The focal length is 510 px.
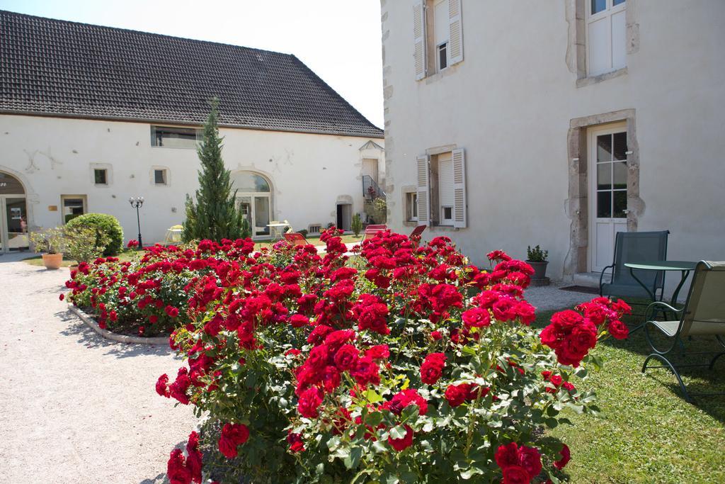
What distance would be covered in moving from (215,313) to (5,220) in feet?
60.7

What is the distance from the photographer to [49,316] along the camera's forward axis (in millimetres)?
6973

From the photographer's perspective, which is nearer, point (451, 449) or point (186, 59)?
point (451, 449)

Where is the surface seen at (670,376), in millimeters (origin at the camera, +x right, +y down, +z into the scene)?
(2172, 948, 3609)

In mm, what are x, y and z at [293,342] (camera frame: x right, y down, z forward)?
(-356, 518, 2641)

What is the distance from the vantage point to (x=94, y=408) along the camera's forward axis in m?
3.69

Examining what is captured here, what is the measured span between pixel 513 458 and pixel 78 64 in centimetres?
2192

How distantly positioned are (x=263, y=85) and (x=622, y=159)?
19062 millimetres

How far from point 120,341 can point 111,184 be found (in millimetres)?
14732

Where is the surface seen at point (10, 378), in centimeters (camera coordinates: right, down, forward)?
(-309, 119, 449)

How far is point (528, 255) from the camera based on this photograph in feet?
25.5

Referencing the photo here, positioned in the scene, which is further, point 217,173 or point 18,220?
point 18,220

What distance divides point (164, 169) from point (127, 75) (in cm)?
397

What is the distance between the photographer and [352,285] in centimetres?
257

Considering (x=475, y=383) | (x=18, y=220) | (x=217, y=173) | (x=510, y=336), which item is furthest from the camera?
(x=18, y=220)

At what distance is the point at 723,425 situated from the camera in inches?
111

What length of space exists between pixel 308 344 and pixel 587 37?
22.0 feet

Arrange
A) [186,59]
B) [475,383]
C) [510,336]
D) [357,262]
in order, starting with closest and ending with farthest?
[475,383] < [510,336] < [357,262] < [186,59]

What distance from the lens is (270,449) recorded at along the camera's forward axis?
2.24 m

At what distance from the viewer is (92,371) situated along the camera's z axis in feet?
14.9

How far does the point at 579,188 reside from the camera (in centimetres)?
722

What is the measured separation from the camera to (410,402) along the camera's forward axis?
63.6 inches

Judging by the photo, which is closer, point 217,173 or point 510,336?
point 510,336
